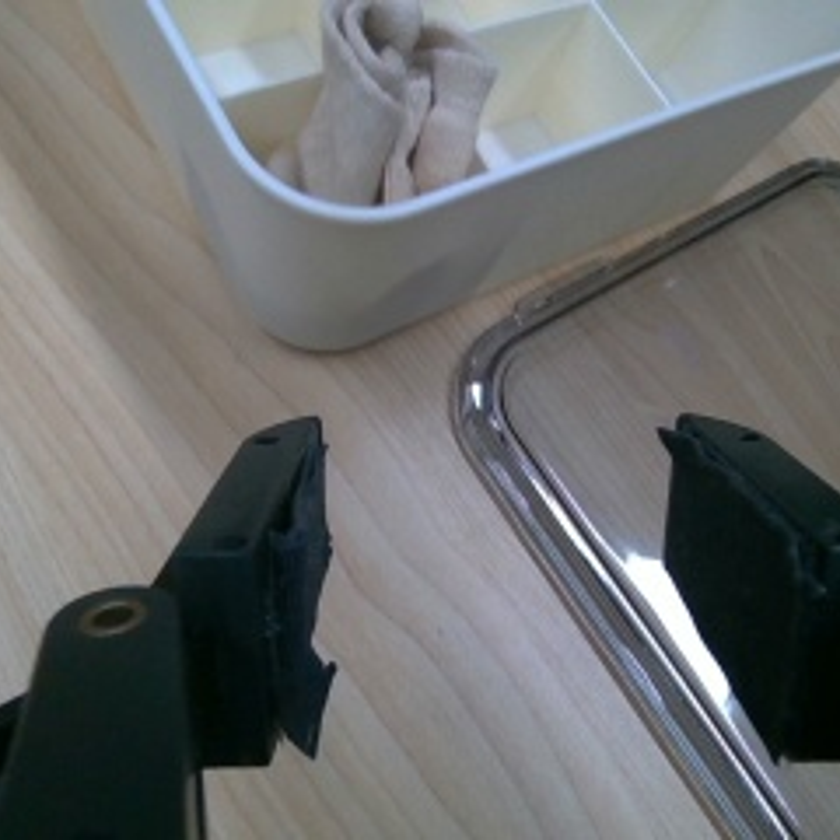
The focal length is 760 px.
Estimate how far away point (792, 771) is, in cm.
20.6
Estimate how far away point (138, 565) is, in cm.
18.8
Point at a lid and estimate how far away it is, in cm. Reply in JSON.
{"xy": [785, 323], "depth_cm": 26.2}
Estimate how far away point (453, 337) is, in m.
0.230
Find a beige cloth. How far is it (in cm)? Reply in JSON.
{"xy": [379, 148], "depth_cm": 17.0}
